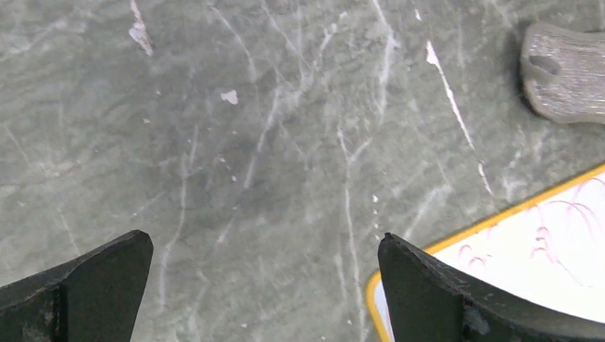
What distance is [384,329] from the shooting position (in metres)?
0.299

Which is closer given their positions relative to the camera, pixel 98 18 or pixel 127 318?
pixel 127 318

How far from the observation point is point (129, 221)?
0.268 meters

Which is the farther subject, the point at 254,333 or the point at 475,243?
the point at 475,243

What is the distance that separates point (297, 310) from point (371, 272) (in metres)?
0.064

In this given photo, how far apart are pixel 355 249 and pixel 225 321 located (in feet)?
0.360

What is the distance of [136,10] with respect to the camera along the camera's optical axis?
0.296 metres

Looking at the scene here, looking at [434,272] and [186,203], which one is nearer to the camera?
[434,272]

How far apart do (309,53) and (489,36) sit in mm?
172

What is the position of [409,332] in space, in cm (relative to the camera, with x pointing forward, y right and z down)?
(11.5, 3.1, 4.7)

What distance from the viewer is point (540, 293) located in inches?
13.33

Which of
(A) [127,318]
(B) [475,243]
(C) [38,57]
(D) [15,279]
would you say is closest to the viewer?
(A) [127,318]

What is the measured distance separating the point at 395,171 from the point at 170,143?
17.6 centimetres

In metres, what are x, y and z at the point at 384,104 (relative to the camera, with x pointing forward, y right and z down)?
(0.335, 0.066, -0.054)

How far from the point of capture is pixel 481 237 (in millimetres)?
334

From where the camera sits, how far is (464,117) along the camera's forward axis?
35.3cm

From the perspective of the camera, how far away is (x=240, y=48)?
0.312 metres

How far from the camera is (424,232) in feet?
1.064

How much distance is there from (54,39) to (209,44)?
0.359 feet

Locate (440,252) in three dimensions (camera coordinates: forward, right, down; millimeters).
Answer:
(321, 109, 65)

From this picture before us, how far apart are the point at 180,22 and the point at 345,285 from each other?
0.234m

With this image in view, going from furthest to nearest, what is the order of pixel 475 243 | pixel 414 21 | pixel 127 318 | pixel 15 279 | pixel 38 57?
pixel 414 21, pixel 475 243, pixel 38 57, pixel 15 279, pixel 127 318

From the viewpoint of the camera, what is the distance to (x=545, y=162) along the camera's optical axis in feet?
1.205
